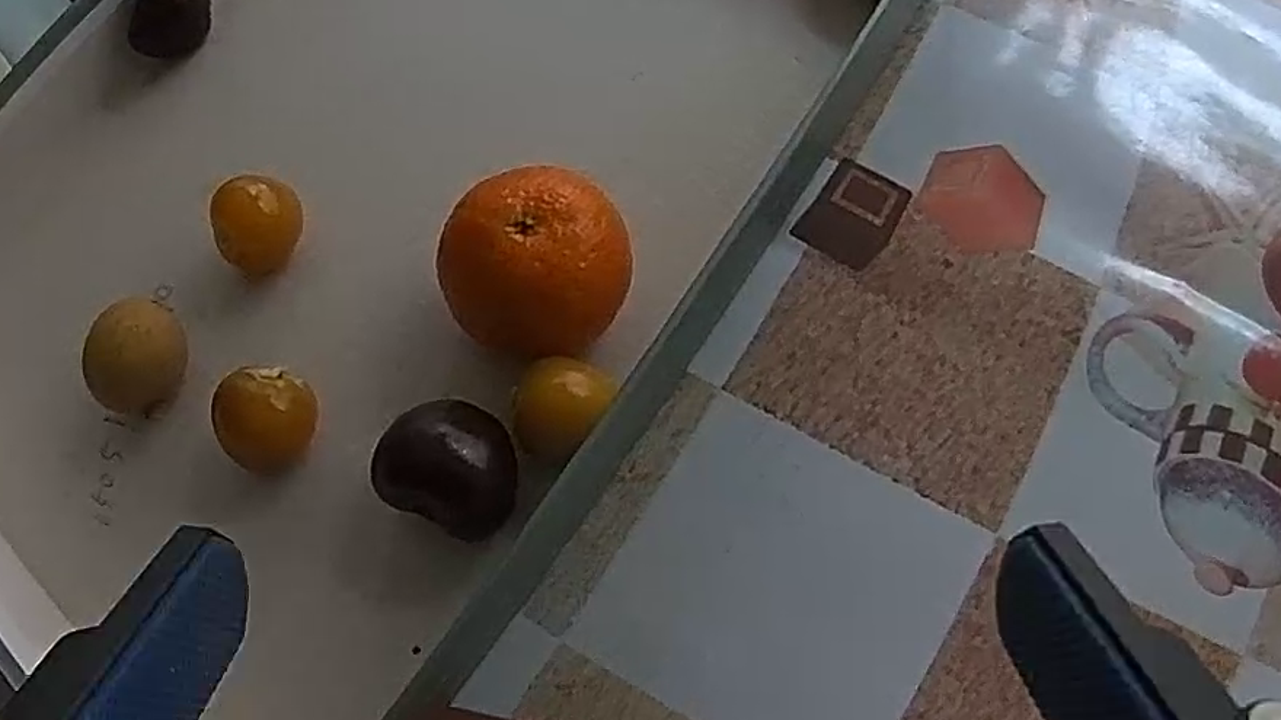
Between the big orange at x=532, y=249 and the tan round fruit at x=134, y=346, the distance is 9.6 centimeters.
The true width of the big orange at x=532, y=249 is 3.8 centimeters.
